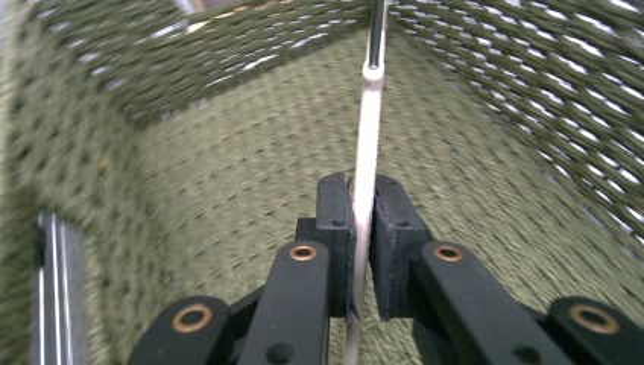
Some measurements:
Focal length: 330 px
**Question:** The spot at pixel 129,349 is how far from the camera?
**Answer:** 0.147 metres

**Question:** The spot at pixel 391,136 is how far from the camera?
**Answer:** 0.242 metres

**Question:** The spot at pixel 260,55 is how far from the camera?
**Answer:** 0.286 metres

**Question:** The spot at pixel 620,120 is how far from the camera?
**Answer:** 0.154 metres

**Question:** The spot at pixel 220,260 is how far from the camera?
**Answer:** 0.211 metres

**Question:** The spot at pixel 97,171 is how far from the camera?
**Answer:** 0.189 metres

